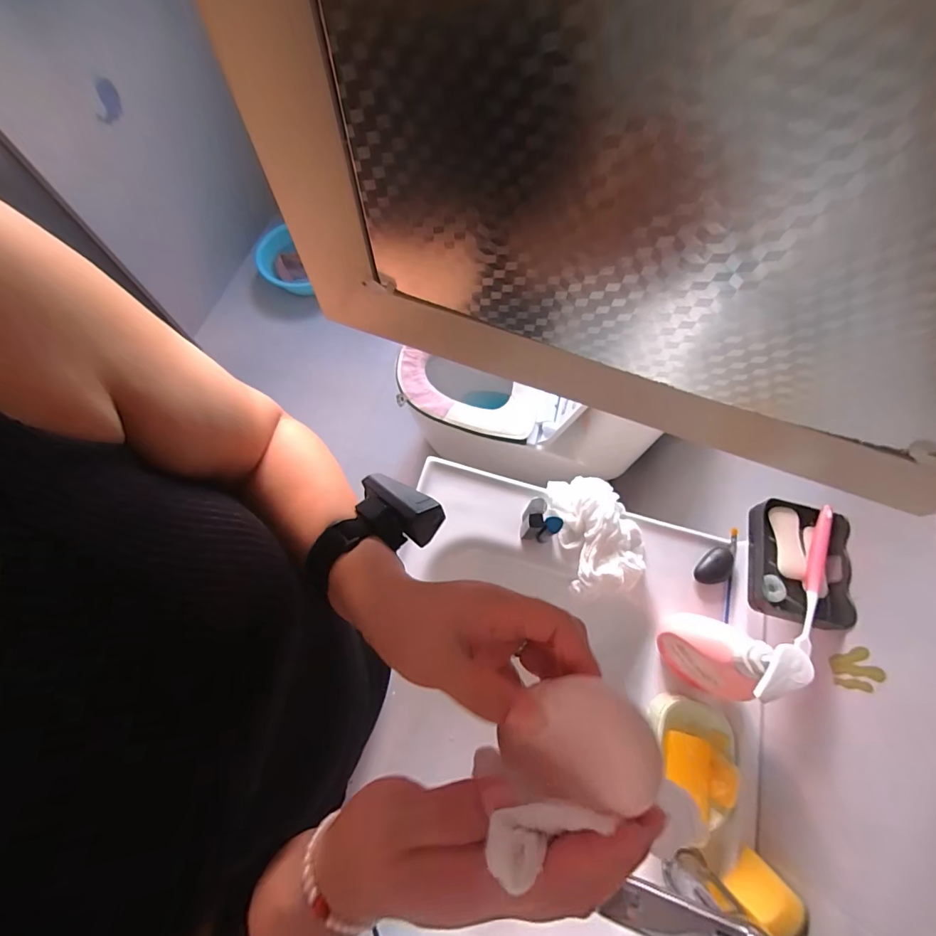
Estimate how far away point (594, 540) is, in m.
0.587
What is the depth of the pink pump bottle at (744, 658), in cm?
46.9
